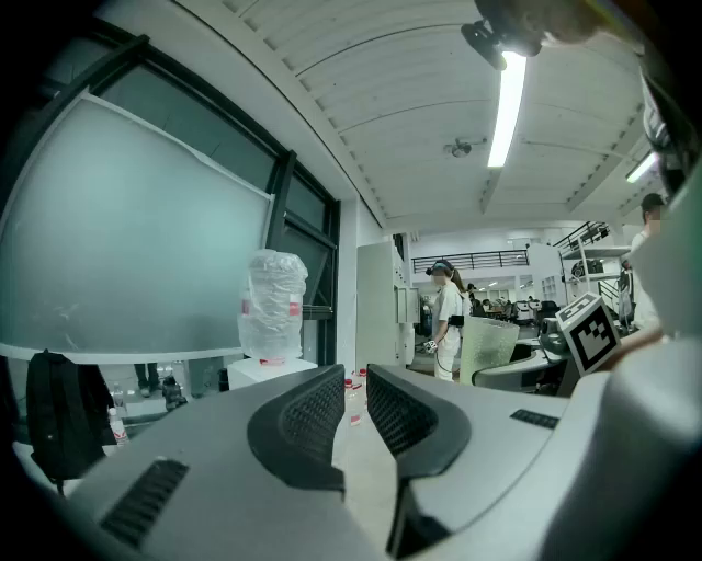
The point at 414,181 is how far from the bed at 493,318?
I don't see any bed in this image.

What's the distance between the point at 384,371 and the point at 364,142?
223 cm or so.

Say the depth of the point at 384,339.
Maybe 165 cm.

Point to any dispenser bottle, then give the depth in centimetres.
272,307, 59 cm

